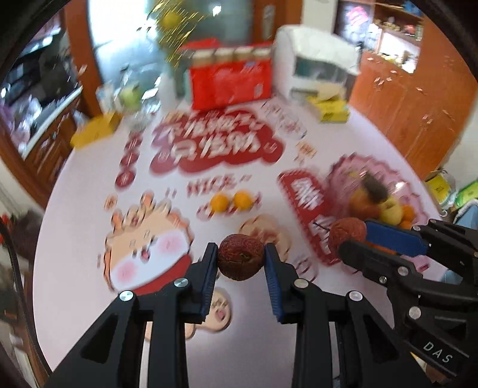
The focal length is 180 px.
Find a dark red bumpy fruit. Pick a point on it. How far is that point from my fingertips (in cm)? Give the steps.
Where the fingertips would meet: at (237, 250), depth ≈ 13.1 cm
Dark red bumpy fruit: at (240, 261), depth ≈ 10.2 cm
Forward = object depth - fingertip depth = 10.2 - 13.1 = -2.9 cm
Right of the fingertips ≈ 0.2 cm
Down from the fingertips ≈ -0.1 cm
Distance = sqrt(forward^2 + right^2 + down^2) = sqrt((-2.9)^2 + 0.2^2 + (-0.1)^2) = 2.9 cm
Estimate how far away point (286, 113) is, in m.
0.523
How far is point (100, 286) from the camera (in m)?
0.224
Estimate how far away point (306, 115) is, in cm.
52.5
